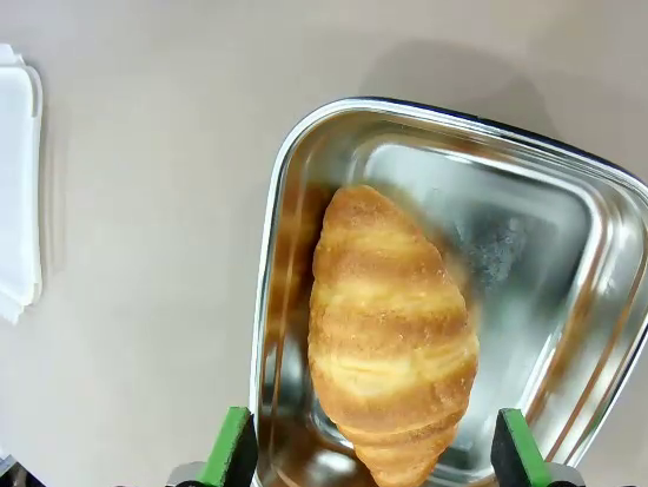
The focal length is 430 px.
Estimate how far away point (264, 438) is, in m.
0.18
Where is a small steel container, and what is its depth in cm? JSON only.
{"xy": [556, 241], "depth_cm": 16.2}
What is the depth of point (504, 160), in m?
0.15
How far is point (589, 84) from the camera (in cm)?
13.8
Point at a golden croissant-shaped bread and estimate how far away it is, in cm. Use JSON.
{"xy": [394, 344], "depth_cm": 14.7}
